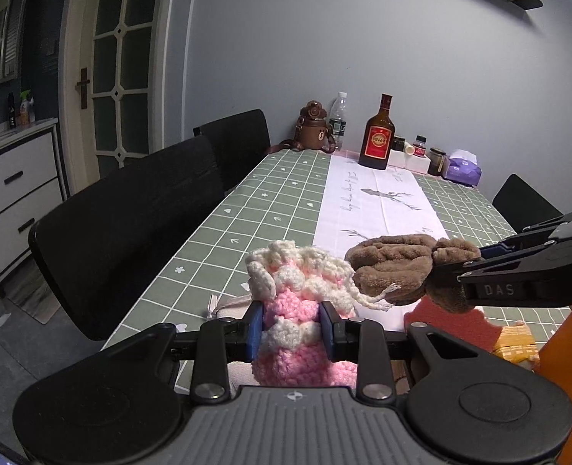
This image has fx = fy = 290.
Roughly how far is the point at (422,77) from the point at (237,8) in the actual scene?
Approximately 29.0in.

In this image, which is closer: the point at (254,155) or the point at (416,277)?
The point at (416,277).

Given the point at (422,77) and the point at (277,302), return the one closer to the camera.
The point at (277,302).

Quick one: the point at (237,8) nearer the lens than the point at (129,145)? (yes/no)
Yes.

Estimate how far from the lens the point at (472,97) is.
Approximately 32.4in.

